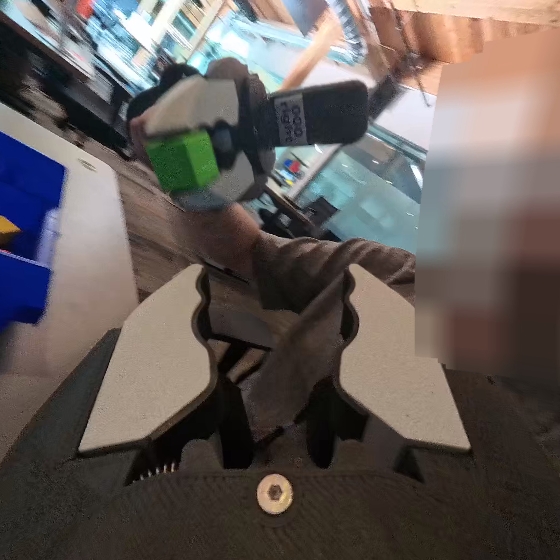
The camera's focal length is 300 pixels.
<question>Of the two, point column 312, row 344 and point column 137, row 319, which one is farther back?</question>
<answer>Point column 312, row 344 is the more distant one.</answer>
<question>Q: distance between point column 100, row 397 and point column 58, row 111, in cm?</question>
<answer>My estimate is 348.6 cm.</answer>
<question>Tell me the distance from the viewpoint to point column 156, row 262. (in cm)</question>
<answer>The depth is 203.5 cm.</answer>
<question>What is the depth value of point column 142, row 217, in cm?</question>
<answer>Maybe 235.2 cm.</answer>
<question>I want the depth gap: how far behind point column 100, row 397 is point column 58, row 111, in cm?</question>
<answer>The gap is 254.4 cm.</answer>
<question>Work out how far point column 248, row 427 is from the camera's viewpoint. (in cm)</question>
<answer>Depth: 39.2 cm.</answer>
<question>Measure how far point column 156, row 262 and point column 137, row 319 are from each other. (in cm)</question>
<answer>About 210.2 cm.</answer>
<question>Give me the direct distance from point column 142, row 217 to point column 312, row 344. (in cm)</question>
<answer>Somewhere around 230.7 cm.</answer>
